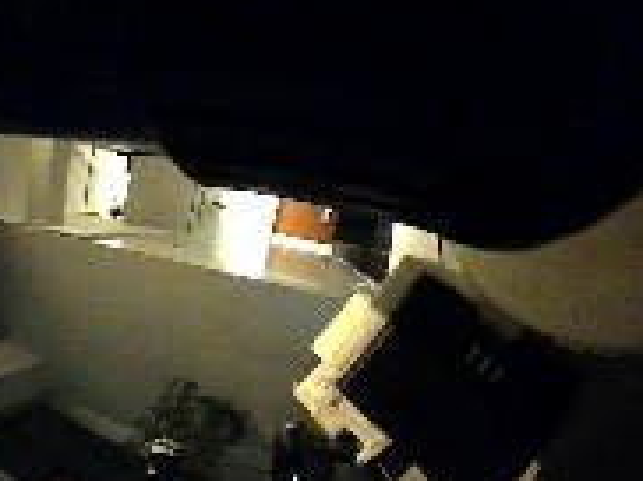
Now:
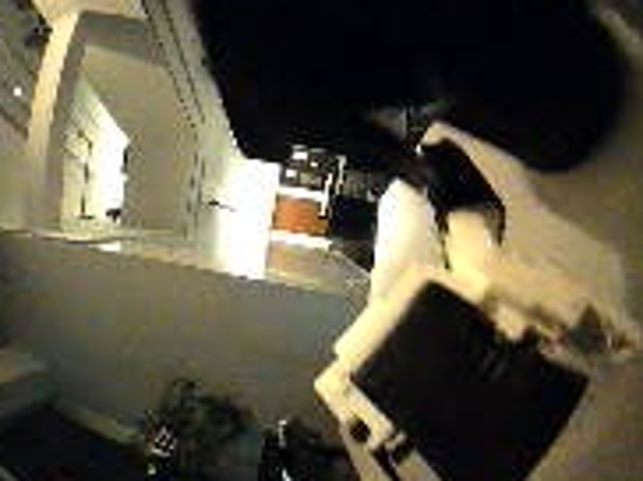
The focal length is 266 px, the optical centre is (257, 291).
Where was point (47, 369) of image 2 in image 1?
[45, 365]
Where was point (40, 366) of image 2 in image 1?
[38, 361]
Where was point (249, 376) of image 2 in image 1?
[250, 378]
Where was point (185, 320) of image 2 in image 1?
[187, 319]
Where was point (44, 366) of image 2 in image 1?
[41, 361]
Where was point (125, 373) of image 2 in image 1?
[123, 372]
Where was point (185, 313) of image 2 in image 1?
[187, 312]
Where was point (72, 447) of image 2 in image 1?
[67, 446]
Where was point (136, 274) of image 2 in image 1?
[136, 271]
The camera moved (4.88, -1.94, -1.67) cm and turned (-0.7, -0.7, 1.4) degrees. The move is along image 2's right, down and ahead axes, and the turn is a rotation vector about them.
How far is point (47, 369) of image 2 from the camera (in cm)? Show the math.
Match in image 1: (45, 365)
Lens distortion: too large to triangulate
Estimated depth ~ 241.5 cm
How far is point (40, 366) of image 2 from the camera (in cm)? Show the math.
Match in image 1: (38, 361)
Lens distortion: too large to triangulate
Estimated depth ~ 235.5 cm
